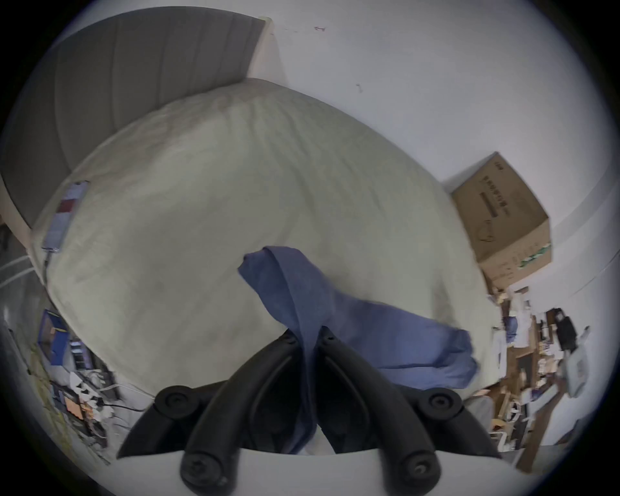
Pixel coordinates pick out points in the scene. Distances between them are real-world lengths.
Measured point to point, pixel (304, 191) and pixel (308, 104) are 25.4 inches apart.
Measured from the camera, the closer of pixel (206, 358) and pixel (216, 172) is pixel (206, 358).
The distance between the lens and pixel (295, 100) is 25.8 inches.
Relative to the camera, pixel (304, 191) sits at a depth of 14.1 inches.
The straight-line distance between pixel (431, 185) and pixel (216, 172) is 39.7 inches.
